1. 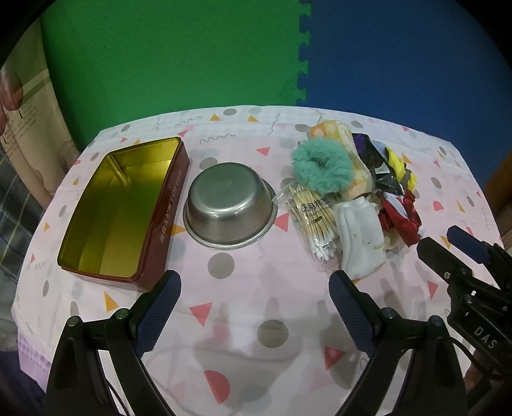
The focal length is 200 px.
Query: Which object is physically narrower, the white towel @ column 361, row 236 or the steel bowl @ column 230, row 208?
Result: The white towel.
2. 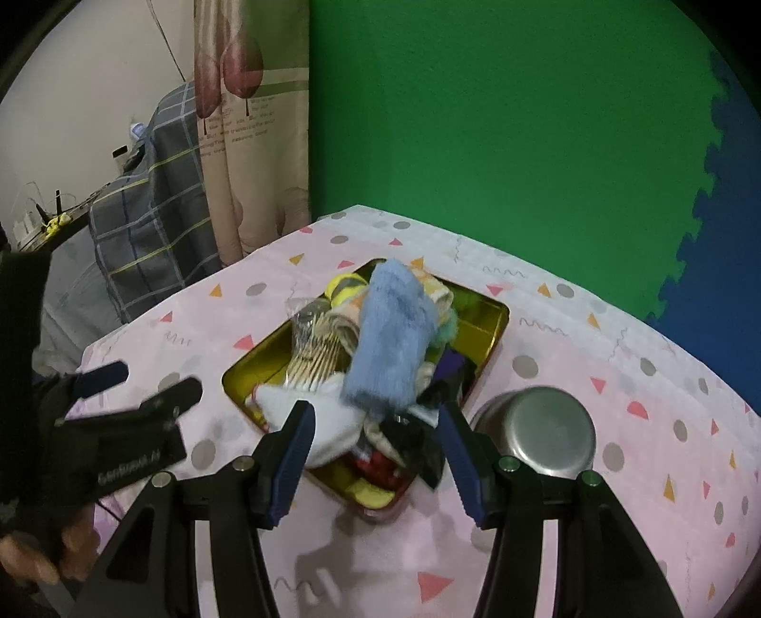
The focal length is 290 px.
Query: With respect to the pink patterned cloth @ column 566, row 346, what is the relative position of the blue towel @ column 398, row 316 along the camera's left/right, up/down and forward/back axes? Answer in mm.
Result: Left: 214 millimeters, up: 29 millimeters, back: 106 millimeters.
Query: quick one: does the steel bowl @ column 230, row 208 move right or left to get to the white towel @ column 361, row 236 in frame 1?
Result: Right.
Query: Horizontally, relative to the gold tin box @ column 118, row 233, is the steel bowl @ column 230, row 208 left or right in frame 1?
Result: Right.
